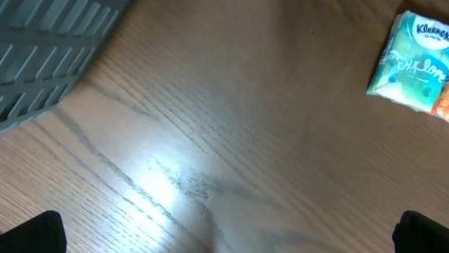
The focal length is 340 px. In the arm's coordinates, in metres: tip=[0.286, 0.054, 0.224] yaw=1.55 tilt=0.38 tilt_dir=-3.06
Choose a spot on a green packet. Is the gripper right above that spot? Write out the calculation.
Green packet: at (424, 43)
Spot straight below the gripper: (234, 127)
Gap right in the image ~ 0.156 m
Gap up in the image ~ 0.077 m
Image right, in the arm's axes = (cos(yaw), sin(yaw)) = (cos(1.55), sin(1.55)) = (0.021, 1.000)
Image up, in the arm's axes = (-sin(yaw), cos(yaw)) = (-1.000, 0.021)
Move = gap right * image right + gap up * image up = 0.156 * (0.021, 1.000) + 0.077 * (-1.000, 0.021) = (-0.074, 0.158) m
Target = tip + move = (0.286, 0.054) + (-0.074, 0.158) = (0.212, 0.212) m
Distance to move = sqrt((-0.074)**2 + 0.158**2) = 0.174 m
Lined up (within 0.02 m)? 0.174 >= 0.02, so no
